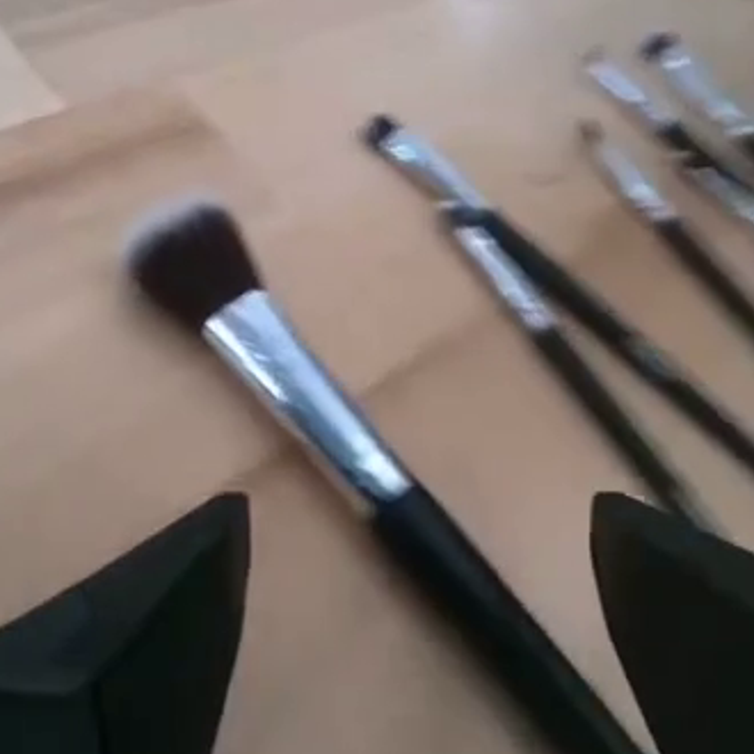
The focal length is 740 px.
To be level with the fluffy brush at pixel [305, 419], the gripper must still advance 20 millimeters.
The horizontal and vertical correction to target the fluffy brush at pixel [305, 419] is 19 millimeters left and 10 millimeters up.
